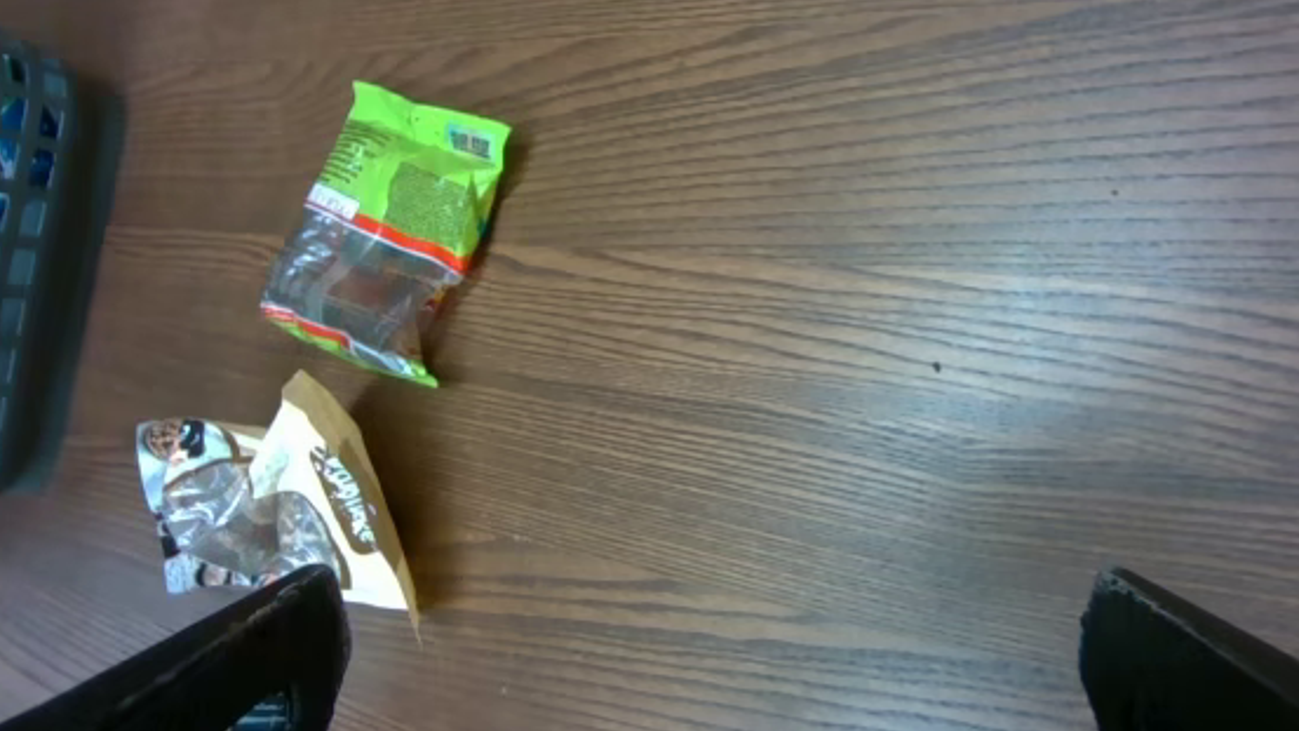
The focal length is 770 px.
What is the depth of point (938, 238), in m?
0.35
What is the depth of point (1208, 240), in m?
0.30
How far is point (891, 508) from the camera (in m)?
0.34
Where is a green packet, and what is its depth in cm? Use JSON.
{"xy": [384, 240], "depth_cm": 43.5}
